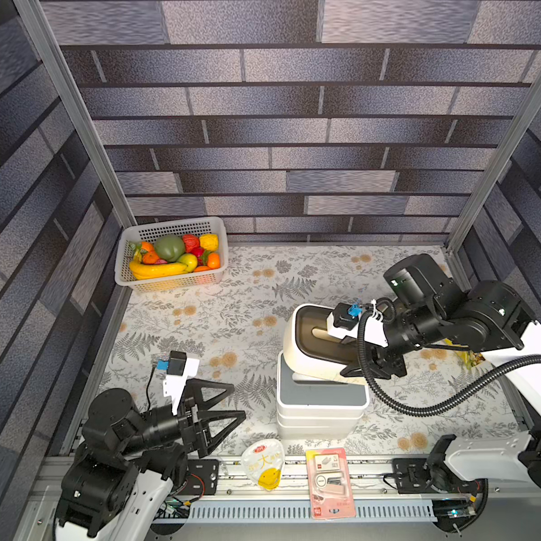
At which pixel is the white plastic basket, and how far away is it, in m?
(169, 254), 1.091 m
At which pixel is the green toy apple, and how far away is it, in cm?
(190, 259), 107.3 cm
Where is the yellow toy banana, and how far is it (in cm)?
(139, 270), 105.6 cm
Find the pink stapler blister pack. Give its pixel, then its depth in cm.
(328, 471), 75.1 cm
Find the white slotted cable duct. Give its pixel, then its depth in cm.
(272, 511), 72.1 cm
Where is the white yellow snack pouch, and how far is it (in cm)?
(263, 460), 69.8 cm
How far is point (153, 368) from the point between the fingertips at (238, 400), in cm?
15.7
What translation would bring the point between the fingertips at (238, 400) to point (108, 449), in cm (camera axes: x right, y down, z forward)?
-16.2, 1.7, -12.8
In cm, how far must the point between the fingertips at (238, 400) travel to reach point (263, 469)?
22.1
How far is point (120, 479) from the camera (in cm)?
45.6
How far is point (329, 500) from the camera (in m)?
0.73
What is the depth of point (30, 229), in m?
0.72
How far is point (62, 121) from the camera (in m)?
0.84
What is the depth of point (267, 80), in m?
0.84
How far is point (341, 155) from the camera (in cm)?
101.3
